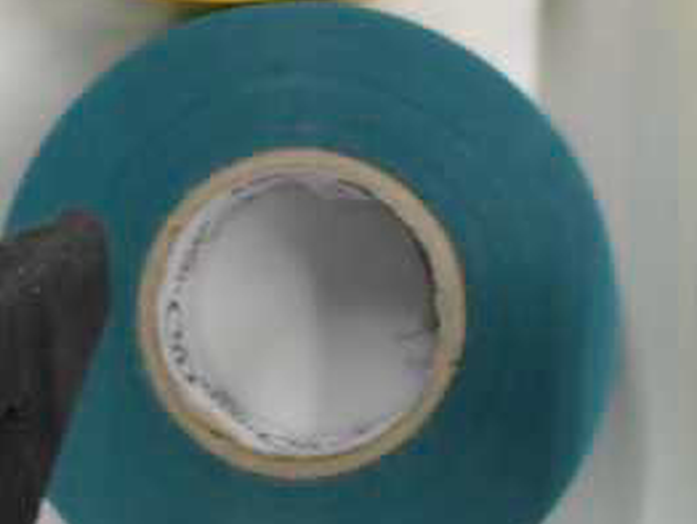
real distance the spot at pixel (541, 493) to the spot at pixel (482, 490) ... 0.6 centimetres
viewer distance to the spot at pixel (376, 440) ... 18.9 centimetres
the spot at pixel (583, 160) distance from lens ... 20.5 centimetres
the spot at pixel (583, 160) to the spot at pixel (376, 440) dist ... 4.4 centimetres
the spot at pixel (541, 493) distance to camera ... 18.7 centimetres
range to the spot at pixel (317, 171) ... 19.0 centimetres
